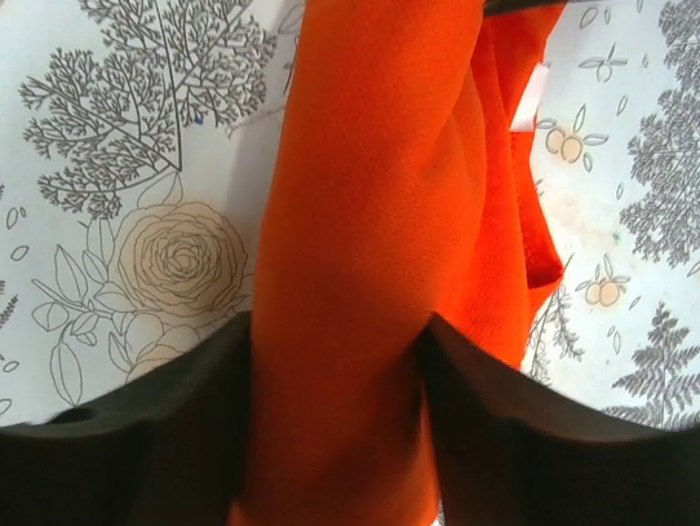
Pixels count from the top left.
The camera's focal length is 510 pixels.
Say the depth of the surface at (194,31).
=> Its depth is about 150 mm.
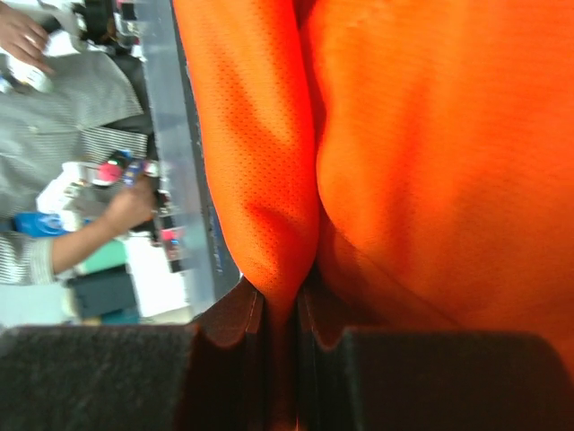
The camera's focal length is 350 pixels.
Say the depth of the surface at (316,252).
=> Its depth is about 110 mm.
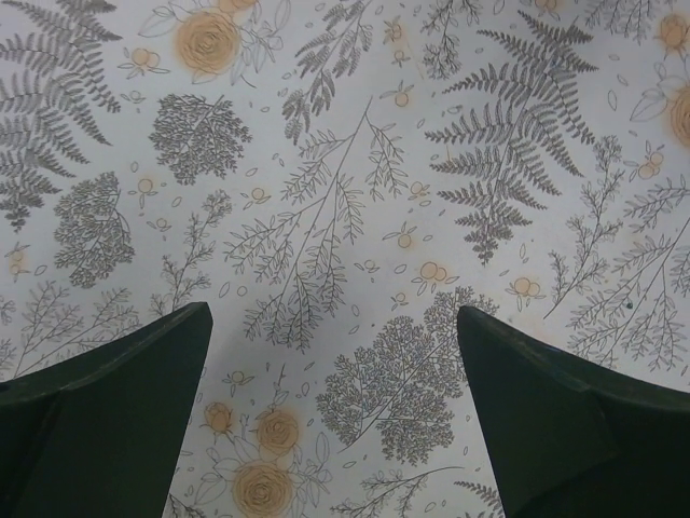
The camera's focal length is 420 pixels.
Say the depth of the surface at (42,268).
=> Its depth is about 270 mm.
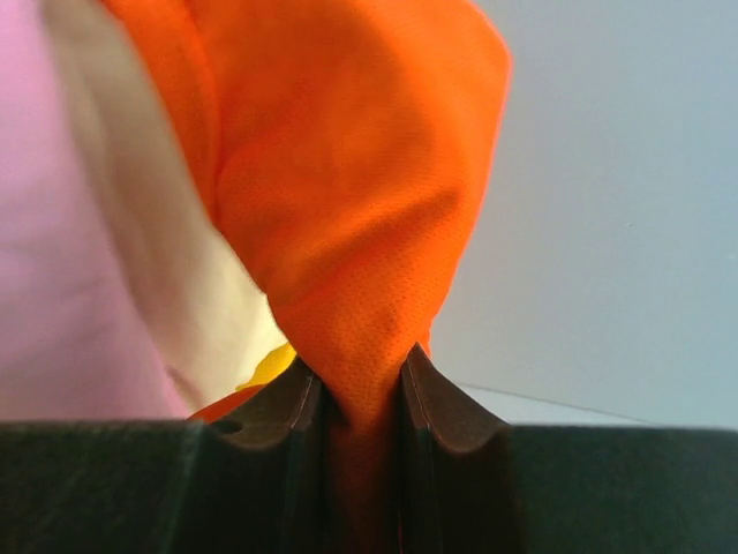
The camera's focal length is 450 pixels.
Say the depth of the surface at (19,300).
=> Its depth is about 131 mm.
